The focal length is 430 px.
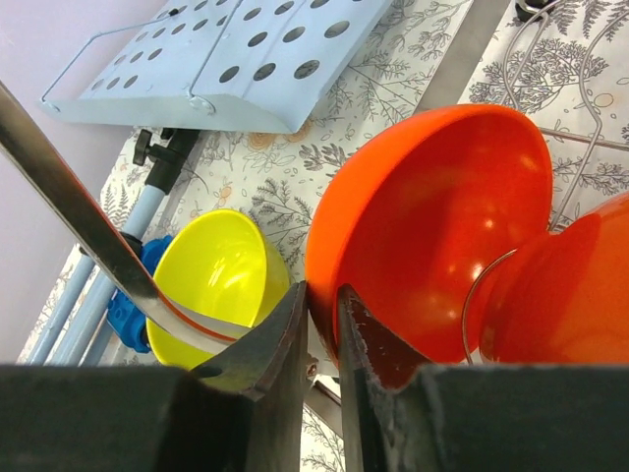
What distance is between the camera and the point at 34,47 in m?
0.496

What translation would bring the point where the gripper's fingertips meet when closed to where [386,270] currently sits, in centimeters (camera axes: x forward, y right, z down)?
(3.2, 2.8, -0.5)

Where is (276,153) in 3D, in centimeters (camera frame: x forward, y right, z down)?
(36.8, -3.3, -7.1)

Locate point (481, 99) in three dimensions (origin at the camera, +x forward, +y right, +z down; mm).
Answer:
(274, 108, -88)

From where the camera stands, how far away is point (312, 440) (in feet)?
0.847

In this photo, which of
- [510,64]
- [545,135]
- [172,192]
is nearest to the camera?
[545,135]

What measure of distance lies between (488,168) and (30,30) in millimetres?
547

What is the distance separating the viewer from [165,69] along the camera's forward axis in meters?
0.424

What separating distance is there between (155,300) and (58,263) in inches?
20.00

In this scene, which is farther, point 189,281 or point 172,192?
point 172,192

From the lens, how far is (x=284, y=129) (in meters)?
0.252

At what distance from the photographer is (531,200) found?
0.177m

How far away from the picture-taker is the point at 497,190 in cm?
17.9

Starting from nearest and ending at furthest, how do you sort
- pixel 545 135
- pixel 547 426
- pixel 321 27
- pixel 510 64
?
pixel 547 426 < pixel 545 135 < pixel 510 64 < pixel 321 27

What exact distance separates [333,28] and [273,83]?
0.200 ft

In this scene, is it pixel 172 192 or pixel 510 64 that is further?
pixel 172 192

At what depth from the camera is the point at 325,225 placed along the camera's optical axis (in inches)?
5.52

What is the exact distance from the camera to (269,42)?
1.131ft

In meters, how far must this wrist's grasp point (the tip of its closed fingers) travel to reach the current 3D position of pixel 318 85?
0.168

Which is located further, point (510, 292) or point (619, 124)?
point (619, 124)

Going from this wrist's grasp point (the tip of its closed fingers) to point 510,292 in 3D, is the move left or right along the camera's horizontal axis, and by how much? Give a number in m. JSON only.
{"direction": "right", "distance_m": 0.054}

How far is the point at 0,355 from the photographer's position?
21.23 inches

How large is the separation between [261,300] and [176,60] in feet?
0.961

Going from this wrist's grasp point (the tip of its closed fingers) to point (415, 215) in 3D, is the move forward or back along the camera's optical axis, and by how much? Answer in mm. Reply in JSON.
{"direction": "forward", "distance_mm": 31}

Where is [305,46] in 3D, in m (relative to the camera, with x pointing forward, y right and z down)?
(0.311, -0.007, -0.138)

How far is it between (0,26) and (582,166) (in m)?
0.578

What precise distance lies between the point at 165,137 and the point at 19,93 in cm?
21.1
